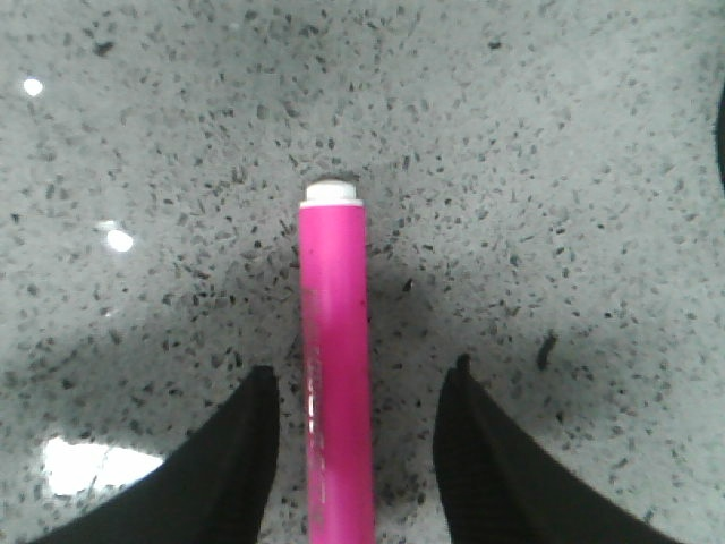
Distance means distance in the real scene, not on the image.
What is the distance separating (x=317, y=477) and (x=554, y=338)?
0.236ft

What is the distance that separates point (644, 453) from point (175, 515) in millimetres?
136

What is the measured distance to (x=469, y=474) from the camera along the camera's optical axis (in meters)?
0.090

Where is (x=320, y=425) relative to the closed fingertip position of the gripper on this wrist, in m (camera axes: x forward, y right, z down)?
(0.013, -0.010, 0.008)

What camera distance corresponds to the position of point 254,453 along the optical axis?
87 mm

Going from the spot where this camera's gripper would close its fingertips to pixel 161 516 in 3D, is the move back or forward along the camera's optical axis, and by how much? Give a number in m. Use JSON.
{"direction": "back", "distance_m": 0.052}

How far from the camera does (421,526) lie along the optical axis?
14.6 cm

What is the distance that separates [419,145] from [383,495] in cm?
9.1

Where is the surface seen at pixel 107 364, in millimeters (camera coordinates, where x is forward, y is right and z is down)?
(134, -61, 27)

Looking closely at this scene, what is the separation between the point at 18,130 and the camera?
13.2cm

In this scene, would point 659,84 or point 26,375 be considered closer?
point 26,375

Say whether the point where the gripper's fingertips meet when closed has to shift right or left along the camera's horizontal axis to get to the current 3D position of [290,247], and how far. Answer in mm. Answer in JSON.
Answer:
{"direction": "left", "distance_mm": 18}

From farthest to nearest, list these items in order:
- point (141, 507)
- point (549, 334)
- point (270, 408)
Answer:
1. point (549, 334)
2. point (270, 408)
3. point (141, 507)

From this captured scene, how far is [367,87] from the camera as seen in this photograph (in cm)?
14.6

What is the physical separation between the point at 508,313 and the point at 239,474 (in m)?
0.092

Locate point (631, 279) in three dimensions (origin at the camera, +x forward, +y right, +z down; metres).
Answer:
(0.156, 0.074, 0.008)

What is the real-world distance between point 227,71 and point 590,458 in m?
0.140

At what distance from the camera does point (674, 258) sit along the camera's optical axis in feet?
0.518

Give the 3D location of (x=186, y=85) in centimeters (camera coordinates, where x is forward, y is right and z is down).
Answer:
(13.9, -4.4, -4.0)

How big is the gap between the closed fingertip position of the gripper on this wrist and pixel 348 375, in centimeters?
1.3

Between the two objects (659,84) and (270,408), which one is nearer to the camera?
(270,408)

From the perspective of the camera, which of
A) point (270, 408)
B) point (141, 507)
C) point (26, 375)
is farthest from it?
point (26, 375)

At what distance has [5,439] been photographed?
0.428 ft

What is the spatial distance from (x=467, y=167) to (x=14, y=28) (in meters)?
0.115

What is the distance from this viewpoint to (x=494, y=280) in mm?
150

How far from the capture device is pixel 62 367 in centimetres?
13.3

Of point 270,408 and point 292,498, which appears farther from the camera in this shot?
point 292,498
